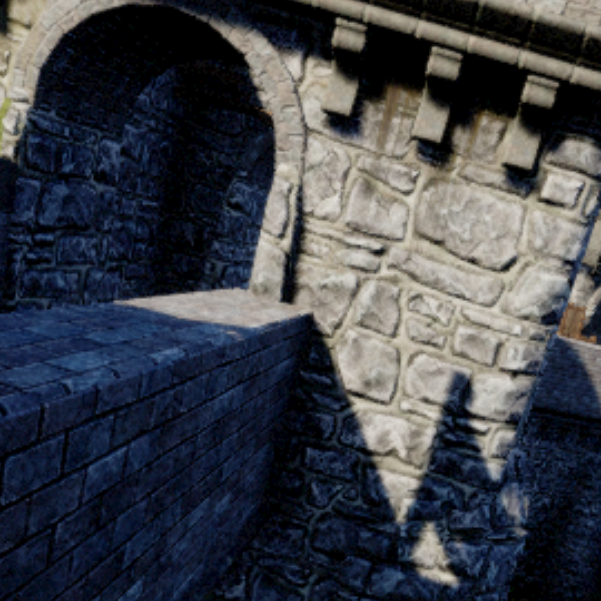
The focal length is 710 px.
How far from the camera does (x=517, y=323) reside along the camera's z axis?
7.98 m

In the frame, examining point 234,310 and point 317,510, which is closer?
point 234,310

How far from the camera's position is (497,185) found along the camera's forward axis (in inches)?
314

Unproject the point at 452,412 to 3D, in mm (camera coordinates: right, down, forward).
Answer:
(1809, 1331, 8183)

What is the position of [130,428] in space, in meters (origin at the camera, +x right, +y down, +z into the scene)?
(-0.93, 0.74, 4.09)

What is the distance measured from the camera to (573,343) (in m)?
24.6

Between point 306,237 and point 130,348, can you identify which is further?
point 306,237

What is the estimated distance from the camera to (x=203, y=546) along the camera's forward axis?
625cm

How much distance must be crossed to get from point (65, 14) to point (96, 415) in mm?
6453

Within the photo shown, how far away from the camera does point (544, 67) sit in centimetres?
744

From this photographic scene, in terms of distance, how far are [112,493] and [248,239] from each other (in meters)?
14.0

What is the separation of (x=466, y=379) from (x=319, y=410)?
1800 millimetres

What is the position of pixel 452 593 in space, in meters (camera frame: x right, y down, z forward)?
(1.87, 3.60, 8.12)

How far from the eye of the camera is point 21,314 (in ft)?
15.0

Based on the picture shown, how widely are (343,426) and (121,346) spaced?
14.9 ft

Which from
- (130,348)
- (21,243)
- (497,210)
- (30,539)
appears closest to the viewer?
(30,539)

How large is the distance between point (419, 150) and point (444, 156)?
28 centimetres

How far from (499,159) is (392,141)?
3.85ft

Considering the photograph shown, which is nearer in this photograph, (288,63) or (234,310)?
(234,310)

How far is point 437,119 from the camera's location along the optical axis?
26.2ft

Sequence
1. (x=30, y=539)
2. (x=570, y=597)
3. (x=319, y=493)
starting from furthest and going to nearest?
(x=570, y=597), (x=319, y=493), (x=30, y=539)

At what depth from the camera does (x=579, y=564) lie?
2571 centimetres

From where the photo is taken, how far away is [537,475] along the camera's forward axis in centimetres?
2592
